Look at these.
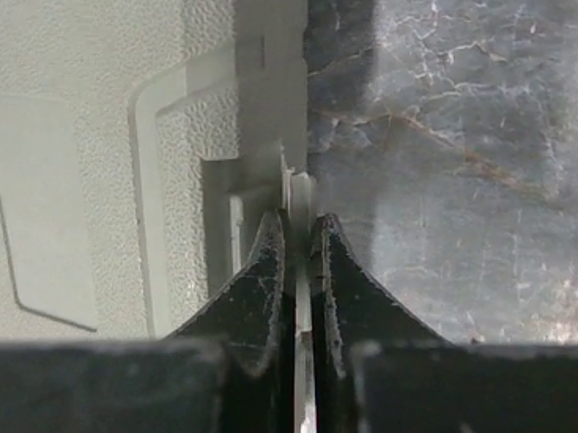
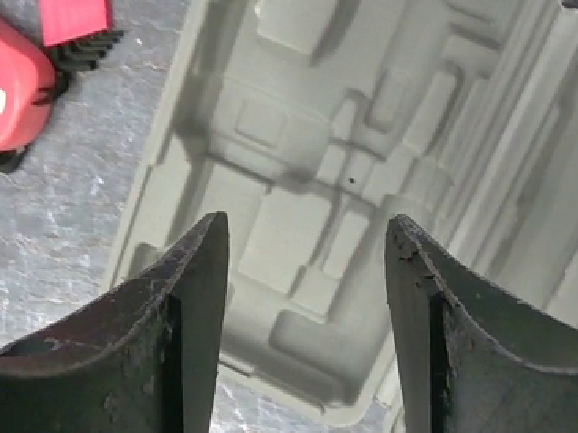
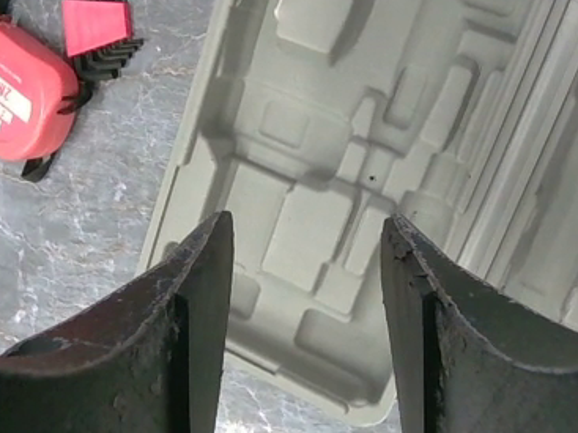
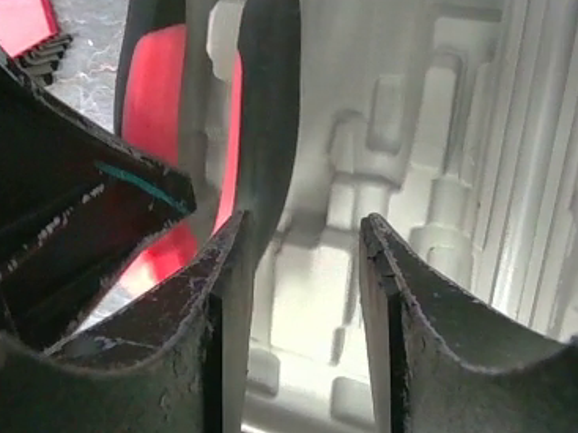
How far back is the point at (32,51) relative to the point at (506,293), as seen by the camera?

Approximately 2.0 inches.

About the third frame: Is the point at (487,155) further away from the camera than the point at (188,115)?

no

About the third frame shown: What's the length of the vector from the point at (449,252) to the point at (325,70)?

I get 3.4 inches.

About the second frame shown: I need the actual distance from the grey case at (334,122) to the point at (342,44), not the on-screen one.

That's roughly 1.2 inches.

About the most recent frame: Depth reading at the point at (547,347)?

About 2.9 inches from the camera.

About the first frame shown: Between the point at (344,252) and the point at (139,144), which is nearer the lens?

The closer one is the point at (344,252).

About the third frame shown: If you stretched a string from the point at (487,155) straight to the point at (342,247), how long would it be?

About 2.7 inches apart.

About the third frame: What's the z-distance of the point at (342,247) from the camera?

Looks like 9.8 inches.

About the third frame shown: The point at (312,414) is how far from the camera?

Estimated at 11.5 inches.

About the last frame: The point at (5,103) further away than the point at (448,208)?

no

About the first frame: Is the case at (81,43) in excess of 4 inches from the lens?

yes

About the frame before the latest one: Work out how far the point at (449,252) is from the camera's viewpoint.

About 9.3 inches.

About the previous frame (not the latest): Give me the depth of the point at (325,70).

9.7 inches or so.

